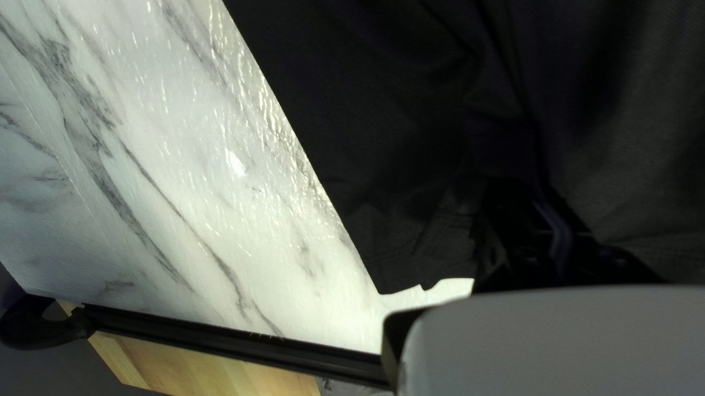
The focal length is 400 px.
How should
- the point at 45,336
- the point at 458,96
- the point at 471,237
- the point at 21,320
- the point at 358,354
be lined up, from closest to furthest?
the point at 458,96 → the point at 471,237 → the point at 358,354 → the point at 45,336 → the point at 21,320

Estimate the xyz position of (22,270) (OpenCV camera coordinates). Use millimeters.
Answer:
(-310, 59, 370)

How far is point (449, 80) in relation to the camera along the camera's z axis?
157 millimetres

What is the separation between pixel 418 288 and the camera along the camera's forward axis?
23.7cm

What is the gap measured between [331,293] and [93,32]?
19.6cm

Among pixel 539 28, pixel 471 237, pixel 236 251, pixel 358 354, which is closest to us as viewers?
pixel 539 28

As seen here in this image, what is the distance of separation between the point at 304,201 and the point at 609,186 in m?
0.14

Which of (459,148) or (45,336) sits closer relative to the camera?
(459,148)

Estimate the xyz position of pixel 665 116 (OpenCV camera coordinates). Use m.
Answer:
(0.111, -0.033, 0.141)

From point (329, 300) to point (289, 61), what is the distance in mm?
158

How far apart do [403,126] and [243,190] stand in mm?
107

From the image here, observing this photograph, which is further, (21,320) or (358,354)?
(21,320)

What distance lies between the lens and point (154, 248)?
29.2cm

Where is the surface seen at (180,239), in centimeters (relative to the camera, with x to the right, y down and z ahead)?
(-12.1, 2.2, 27.6)

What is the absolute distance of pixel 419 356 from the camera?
69 mm

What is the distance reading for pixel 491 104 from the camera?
154mm

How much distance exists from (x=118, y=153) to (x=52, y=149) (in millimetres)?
55

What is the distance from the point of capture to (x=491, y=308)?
0.244 ft

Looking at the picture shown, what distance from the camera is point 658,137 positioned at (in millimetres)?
145

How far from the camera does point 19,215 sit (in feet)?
1.04

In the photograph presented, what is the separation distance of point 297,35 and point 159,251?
0.665 ft

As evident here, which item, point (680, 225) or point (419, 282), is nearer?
point (680, 225)

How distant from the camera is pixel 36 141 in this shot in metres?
0.26
